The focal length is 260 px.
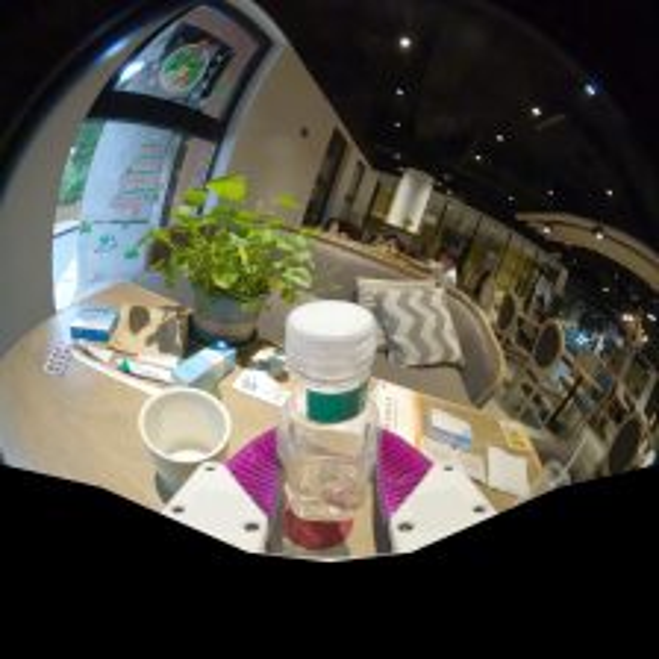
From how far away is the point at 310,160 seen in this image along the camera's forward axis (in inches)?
101.75

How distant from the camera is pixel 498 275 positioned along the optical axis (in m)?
5.242

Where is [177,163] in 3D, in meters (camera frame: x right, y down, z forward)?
(-0.895, -0.974, 1.064)

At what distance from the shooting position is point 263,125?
1.435 metres

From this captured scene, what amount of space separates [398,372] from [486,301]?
121.44 inches

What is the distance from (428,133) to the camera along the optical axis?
304.5cm

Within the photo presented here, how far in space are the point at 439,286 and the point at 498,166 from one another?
351.1cm

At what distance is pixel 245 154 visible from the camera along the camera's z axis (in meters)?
1.467

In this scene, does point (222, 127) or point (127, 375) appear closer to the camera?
point (127, 375)

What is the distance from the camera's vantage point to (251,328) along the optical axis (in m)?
0.453

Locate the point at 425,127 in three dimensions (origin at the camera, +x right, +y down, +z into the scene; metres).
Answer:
(1.499, -3.167, 2.885)

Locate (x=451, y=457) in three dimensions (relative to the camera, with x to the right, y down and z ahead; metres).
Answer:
(0.207, 0.220, 0.363)

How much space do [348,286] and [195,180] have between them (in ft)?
4.074

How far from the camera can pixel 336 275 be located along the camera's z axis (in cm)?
136.7

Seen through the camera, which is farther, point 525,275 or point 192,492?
point 525,275

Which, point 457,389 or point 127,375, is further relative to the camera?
point 457,389

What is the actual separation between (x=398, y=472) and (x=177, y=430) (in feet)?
0.754

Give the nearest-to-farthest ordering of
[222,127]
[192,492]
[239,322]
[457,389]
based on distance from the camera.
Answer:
[192,492]
[239,322]
[457,389]
[222,127]

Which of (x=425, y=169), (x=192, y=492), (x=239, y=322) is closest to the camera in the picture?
(x=192, y=492)

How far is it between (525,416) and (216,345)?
289.4 cm

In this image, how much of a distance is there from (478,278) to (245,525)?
21.645 feet

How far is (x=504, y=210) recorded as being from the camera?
4.464 m

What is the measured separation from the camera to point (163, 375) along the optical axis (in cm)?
32.2
